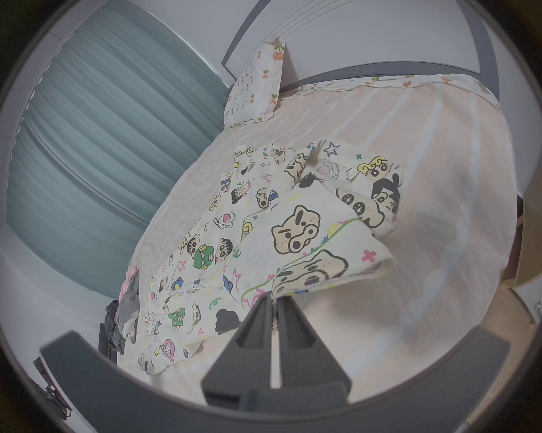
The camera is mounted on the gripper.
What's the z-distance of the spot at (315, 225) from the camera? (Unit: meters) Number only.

0.122

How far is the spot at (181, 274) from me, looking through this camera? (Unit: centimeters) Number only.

28.9

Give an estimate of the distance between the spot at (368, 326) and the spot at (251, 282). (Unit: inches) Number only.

4.1

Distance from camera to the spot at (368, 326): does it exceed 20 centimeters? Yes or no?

No

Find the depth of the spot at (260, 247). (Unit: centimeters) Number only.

14.5

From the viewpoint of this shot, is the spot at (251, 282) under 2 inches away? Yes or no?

No

